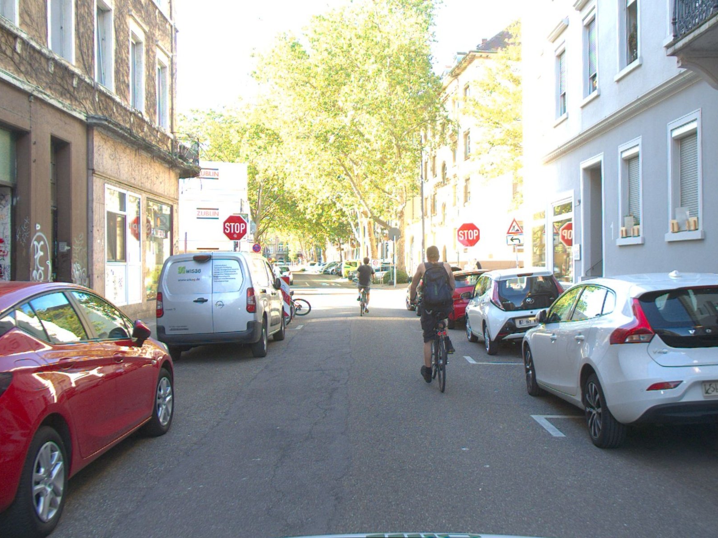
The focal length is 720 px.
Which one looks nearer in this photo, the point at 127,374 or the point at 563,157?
the point at 127,374

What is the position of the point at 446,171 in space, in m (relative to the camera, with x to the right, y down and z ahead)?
(7.00, -7.37, 57.46)

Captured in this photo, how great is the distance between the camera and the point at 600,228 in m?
18.8

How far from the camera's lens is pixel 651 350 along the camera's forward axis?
5.77m

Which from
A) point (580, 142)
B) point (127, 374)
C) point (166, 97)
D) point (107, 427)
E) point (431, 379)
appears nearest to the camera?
point (107, 427)

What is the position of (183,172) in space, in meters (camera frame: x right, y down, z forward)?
(-5.78, -3.03, 24.12)

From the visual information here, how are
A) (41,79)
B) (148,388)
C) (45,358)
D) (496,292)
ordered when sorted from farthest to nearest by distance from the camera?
(41,79) > (496,292) > (148,388) > (45,358)

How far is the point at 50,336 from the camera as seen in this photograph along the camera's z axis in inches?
186

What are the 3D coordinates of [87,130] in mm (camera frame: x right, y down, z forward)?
(-6003, -2920, 16248)

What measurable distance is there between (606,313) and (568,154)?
14.8 m

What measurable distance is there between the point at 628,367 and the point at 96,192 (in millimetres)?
13634

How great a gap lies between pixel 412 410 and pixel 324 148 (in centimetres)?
4159

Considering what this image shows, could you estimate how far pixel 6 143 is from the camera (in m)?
13.1

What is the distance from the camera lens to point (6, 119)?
12.5 meters

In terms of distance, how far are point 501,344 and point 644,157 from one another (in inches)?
199

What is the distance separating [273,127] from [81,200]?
3876 centimetres

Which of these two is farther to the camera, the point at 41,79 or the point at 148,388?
the point at 41,79

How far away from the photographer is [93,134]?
16396mm

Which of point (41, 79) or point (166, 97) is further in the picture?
point (166, 97)

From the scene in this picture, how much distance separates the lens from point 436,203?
206 ft

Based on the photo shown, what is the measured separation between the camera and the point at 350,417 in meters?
7.35

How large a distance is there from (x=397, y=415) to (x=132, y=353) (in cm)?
285

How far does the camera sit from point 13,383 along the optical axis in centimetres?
404
